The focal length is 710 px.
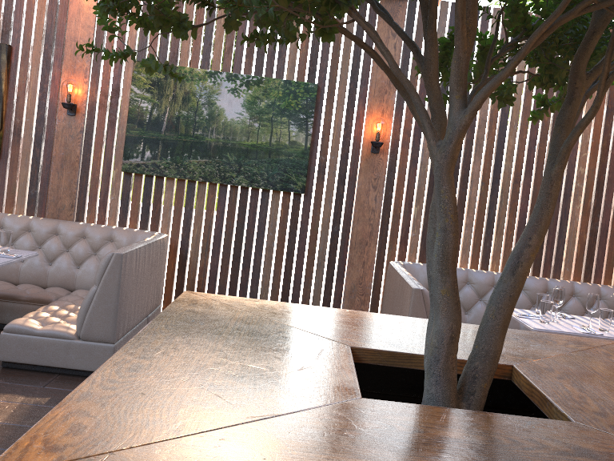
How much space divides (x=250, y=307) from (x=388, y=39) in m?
4.28

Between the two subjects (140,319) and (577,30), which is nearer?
(577,30)

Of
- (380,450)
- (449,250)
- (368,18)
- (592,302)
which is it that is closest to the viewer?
(380,450)

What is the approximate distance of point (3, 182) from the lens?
21.1 ft

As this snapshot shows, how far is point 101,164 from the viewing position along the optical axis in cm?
643

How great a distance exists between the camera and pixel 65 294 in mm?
6002

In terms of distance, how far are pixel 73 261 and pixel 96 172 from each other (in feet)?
2.71

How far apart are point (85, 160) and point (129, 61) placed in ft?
3.20

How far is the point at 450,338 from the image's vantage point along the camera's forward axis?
1.86 meters

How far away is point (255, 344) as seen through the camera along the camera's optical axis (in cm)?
210

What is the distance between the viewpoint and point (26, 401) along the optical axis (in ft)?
13.9

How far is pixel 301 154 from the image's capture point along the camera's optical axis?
633 cm

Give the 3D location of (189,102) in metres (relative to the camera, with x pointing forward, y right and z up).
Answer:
(6.31, -1.04, 1.14)

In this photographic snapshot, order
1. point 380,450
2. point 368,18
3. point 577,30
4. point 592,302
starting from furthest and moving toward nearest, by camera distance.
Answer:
1. point 368,18
2. point 592,302
3. point 577,30
4. point 380,450

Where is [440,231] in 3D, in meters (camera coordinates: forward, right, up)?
(1.83, 0.35, 0.00)

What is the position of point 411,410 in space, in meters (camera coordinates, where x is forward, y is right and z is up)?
(1.65, 0.24, -0.42)

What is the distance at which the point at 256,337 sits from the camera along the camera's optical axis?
2.19 metres

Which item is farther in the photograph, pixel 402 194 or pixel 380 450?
pixel 402 194

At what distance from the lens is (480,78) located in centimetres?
233

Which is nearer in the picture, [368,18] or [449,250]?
[449,250]

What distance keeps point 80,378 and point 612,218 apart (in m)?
4.74

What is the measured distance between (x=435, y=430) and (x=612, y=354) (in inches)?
52.1

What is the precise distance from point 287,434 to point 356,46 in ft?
17.5
